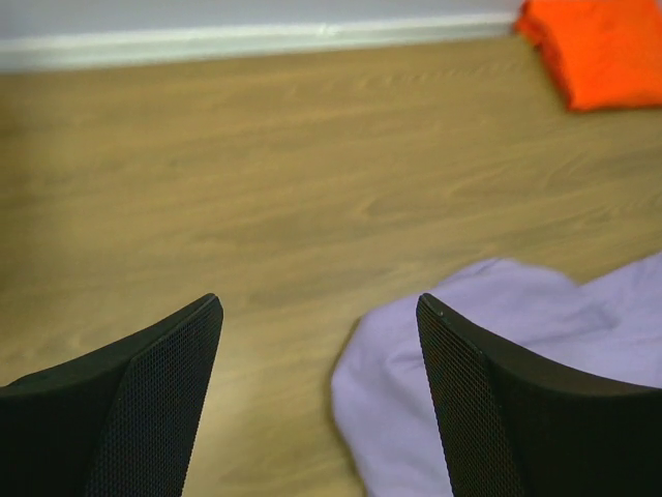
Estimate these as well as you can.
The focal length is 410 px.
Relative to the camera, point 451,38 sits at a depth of 57.5 centimetres.
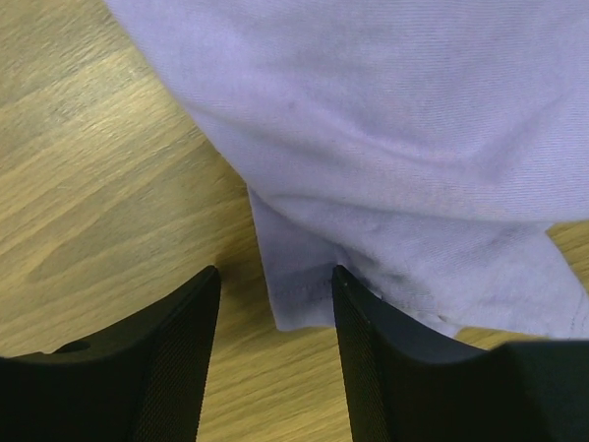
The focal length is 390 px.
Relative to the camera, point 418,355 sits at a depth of 6.5 centimetres.
